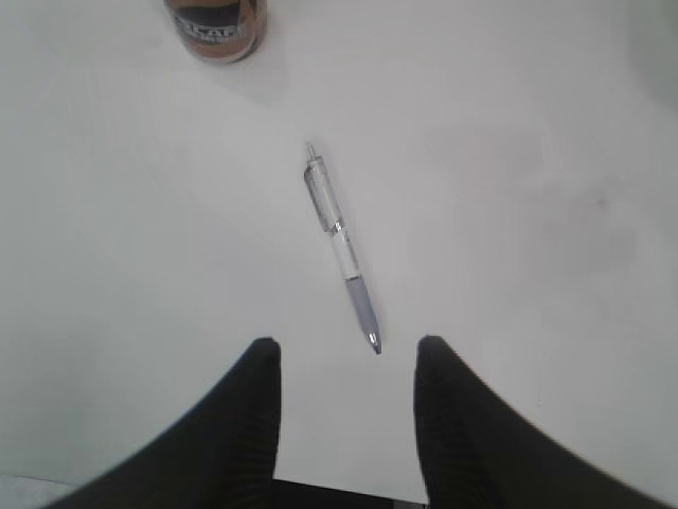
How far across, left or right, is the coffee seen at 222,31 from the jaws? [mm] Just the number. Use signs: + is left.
67
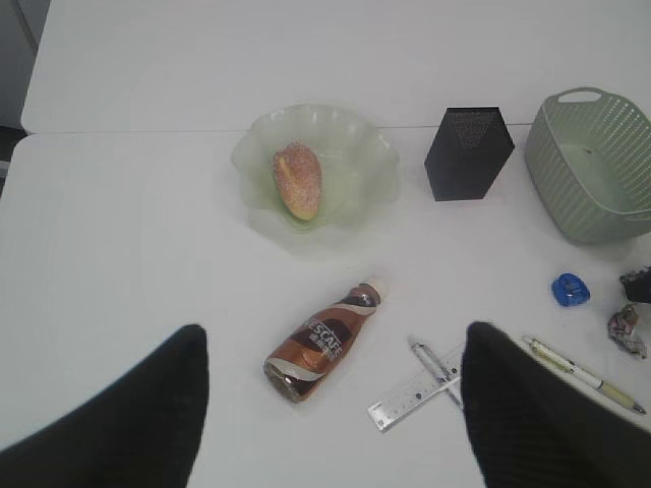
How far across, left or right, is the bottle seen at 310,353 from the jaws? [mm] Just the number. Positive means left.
21
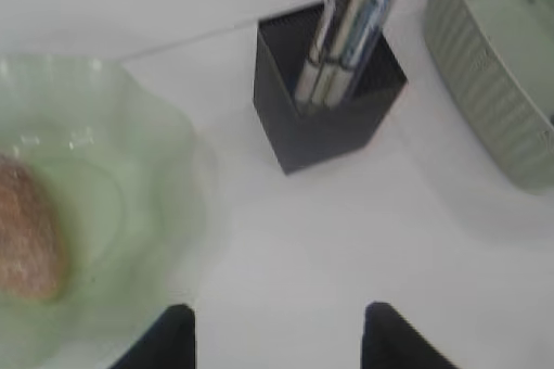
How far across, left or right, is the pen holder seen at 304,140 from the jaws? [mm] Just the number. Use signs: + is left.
-19
